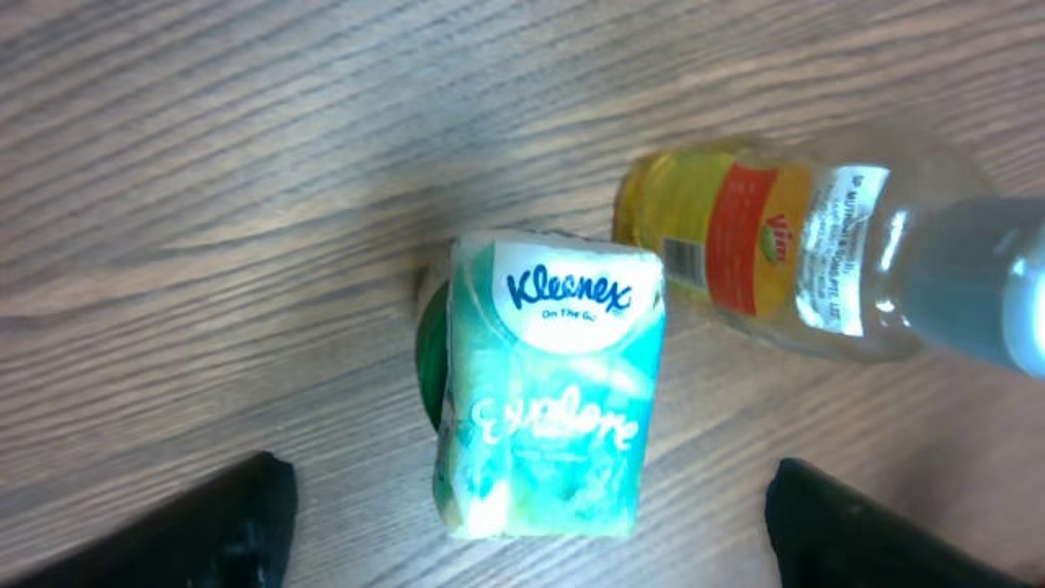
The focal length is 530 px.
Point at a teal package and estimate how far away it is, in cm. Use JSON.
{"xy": [557, 296], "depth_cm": 12.1}
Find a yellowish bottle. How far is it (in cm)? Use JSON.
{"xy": [810, 236], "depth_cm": 12.0}
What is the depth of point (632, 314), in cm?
12.6
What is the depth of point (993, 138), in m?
0.265
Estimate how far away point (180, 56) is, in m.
0.191
